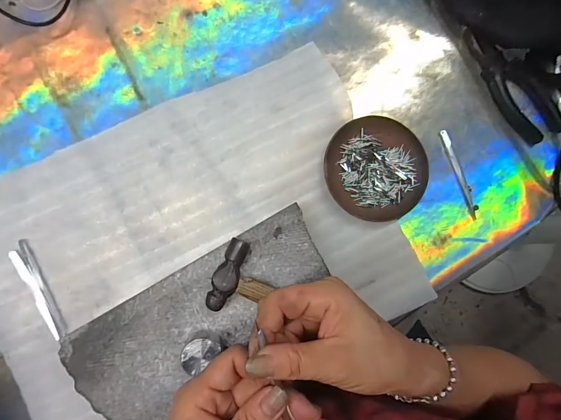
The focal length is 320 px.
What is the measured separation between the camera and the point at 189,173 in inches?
13.84

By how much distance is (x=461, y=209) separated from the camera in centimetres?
37.2

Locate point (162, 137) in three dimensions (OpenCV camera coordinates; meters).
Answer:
(-0.130, -0.080, 0.351)

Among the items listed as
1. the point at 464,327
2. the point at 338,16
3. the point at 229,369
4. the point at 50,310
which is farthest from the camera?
the point at 464,327

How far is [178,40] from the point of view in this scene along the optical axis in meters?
0.363

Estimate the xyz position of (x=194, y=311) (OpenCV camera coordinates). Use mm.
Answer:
(-79, 93, 291)

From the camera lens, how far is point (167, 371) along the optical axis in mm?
288

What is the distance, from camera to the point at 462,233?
14.55 inches

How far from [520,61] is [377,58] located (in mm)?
187

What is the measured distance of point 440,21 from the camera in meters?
0.392

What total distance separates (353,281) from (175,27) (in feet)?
1.157

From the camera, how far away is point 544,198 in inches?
15.27

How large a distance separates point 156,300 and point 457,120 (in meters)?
0.383

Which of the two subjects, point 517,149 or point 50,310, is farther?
point 517,149

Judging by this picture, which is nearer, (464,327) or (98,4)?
(98,4)

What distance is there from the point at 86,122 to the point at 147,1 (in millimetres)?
154

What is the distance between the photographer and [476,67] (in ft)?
1.288

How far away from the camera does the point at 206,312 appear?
0.959ft

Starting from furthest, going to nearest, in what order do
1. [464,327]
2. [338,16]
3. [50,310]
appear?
[464,327] > [338,16] > [50,310]

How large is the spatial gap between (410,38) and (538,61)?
0.173 meters

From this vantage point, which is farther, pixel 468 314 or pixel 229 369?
pixel 468 314

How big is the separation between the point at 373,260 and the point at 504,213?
6.65 inches

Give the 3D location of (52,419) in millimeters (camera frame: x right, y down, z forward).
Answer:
(-238, 220, 334)
